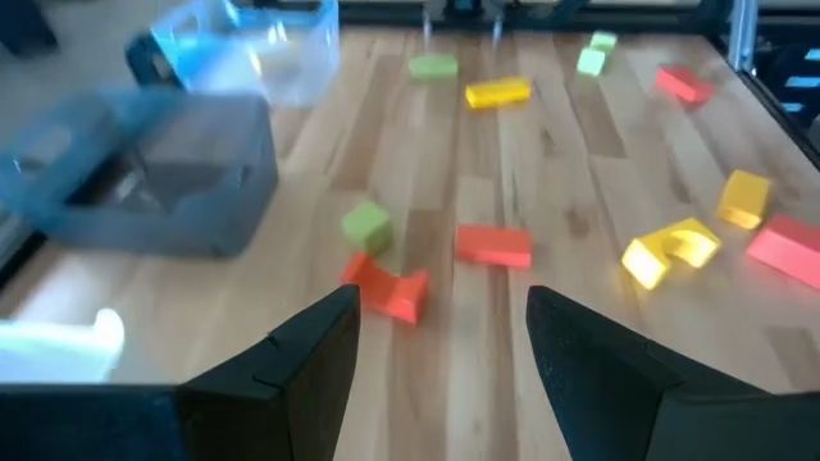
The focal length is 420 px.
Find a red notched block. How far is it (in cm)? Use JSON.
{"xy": [391, 293], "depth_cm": 31.1}
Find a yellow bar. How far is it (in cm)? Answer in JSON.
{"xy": [502, 91], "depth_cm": 50.0}
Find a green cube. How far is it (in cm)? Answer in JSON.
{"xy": [365, 223], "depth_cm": 34.1}
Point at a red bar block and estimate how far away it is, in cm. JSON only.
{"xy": [493, 245], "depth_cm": 33.9}
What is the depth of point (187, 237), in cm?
32.9
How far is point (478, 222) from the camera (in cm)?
37.7
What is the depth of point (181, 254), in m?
0.351
